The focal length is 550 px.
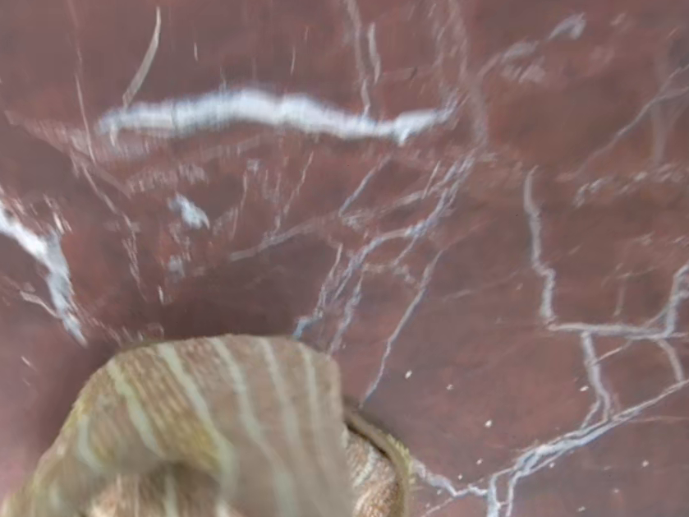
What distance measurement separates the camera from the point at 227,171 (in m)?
0.206

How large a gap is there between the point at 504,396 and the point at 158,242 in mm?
142

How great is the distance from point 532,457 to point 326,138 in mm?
137

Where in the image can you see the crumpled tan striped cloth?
[207,466]

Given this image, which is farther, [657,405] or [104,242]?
[657,405]

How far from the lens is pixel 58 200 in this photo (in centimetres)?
18.5

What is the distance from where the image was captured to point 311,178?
21.6 cm

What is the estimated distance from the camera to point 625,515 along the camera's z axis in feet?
0.805

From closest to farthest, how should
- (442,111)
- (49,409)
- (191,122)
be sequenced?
1. (49,409)
2. (191,122)
3. (442,111)

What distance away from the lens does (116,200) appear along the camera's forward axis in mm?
192

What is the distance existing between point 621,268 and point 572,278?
19 millimetres

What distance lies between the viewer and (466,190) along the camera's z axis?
23.4cm

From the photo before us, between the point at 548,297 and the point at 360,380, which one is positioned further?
the point at 548,297

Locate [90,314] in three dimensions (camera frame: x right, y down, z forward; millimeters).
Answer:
(-91, 18, 186)

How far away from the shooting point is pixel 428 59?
233mm

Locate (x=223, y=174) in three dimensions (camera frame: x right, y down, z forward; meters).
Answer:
(-0.045, -0.029, 0.205)

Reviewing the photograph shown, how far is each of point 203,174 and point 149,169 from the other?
0.066 ft

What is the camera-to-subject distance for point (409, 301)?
224 mm
